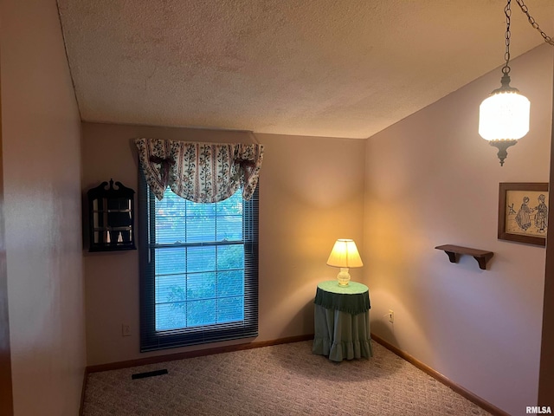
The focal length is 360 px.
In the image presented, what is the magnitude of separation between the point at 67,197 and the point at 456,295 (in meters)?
2.84

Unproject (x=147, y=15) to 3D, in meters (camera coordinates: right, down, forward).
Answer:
(-0.61, -0.91, 1.72)

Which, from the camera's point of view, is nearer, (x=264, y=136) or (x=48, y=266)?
(x=48, y=266)

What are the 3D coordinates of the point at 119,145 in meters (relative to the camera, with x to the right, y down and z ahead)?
(-1.36, -0.54, 3.12)

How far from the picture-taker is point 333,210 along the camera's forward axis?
3.92m

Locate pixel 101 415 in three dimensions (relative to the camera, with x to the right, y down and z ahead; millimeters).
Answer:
(-1238, 1464, 2553)

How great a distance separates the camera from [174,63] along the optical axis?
216 centimetres

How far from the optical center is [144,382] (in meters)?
2.98

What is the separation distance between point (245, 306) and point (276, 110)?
194cm

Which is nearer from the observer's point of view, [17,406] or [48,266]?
[17,406]

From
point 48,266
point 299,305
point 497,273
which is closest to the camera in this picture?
point 48,266

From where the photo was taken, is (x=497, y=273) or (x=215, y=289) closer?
(x=497, y=273)

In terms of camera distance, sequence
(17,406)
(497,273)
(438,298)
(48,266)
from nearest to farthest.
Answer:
(17,406)
(48,266)
(497,273)
(438,298)

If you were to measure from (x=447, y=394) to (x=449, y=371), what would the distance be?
0.62 feet

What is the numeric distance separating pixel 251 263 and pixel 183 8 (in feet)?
8.07

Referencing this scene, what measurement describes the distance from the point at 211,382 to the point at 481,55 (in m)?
3.15

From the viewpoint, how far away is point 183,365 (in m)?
3.28

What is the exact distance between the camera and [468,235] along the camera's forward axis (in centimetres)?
279

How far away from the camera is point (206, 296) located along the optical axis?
352 centimetres

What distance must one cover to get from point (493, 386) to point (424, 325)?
72 cm

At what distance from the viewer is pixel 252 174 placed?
11.3 feet

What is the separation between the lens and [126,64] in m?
2.14

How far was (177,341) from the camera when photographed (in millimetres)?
3402
